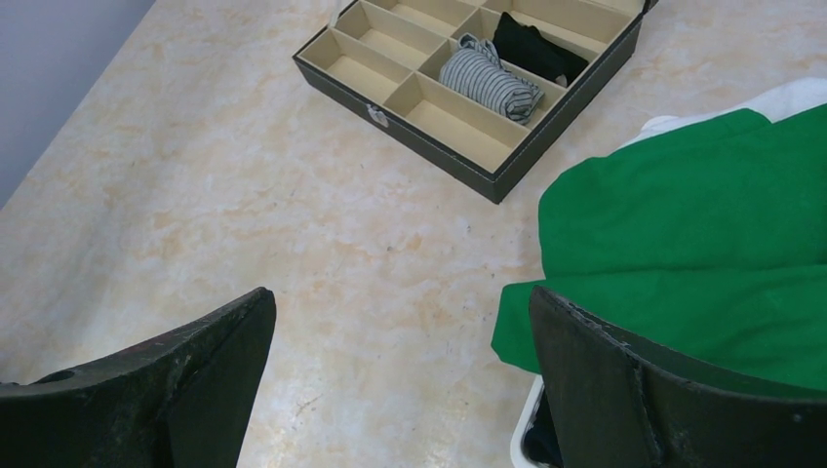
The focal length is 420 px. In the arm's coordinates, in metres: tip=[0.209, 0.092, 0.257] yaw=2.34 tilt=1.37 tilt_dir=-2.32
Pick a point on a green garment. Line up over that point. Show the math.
Green garment: pixel (685, 219)
Where the gripper would land: (479, 394)
Error right in the image ≈ 0.140 m
Error up in the image ≈ 0.072 m
Image right, in the arm's axes = (cos(yaw), sin(yaw)) = (cos(2.34), sin(2.34)) = (-0.696, 0.718)
Image up, in the arm's axes = (-sin(yaw), cos(yaw)) = (-0.718, -0.696)
Move = error right * image right + error up * image up = 0.140 * (-0.696, 0.718) + 0.072 * (-0.718, -0.696) = (-0.149, 0.050) m
Goal = tip + move = (0.209, 0.092) + (-0.149, 0.050) = (0.060, 0.142) m
Distance to move = sqrt((-0.149)^2 + 0.050^2) = 0.157 m
Lined up already (within 0.02 m)? 0.157 >= 0.02, so no
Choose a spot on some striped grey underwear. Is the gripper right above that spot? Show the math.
Striped grey underwear: pixel (475, 75)
Where the gripper would land: (479, 394)
Error right in the image ≈ 0.026 m
Error up in the image ≈ 0.299 m
Image right, in the arm's axes = (cos(yaw), sin(yaw)) = (cos(2.34), sin(2.34)) = (-0.696, 0.718)
Image up, in the arm's axes = (-sin(yaw), cos(yaw)) = (-0.718, -0.696)
Move = error right * image right + error up * image up = 0.026 * (-0.696, 0.718) + 0.299 * (-0.718, -0.696) = (-0.233, -0.189) m
Goal = tip + move = (0.209, 0.092) + (-0.233, -0.189) = (-0.024, -0.097) m
Distance to move = sqrt((-0.233)^2 + (-0.189)^2) = 0.300 m
Lined up (within 0.02 m)? 0.300 >= 0.02, so no
